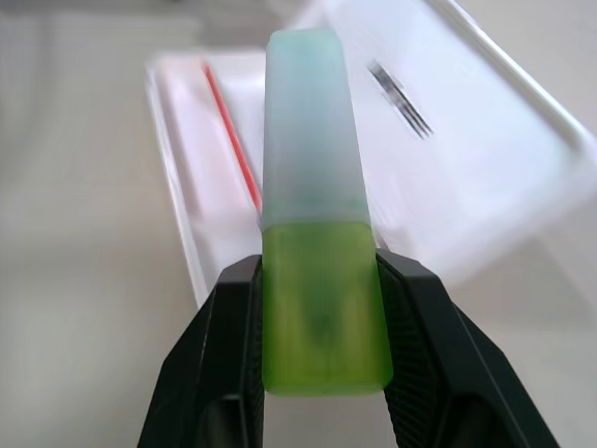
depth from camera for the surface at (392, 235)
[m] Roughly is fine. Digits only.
0.20
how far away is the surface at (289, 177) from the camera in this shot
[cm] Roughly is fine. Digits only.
10
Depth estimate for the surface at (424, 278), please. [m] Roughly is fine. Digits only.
0.08
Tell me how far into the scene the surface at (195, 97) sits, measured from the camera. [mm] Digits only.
268
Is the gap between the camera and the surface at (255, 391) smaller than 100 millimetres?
Yes
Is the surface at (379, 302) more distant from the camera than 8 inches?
No
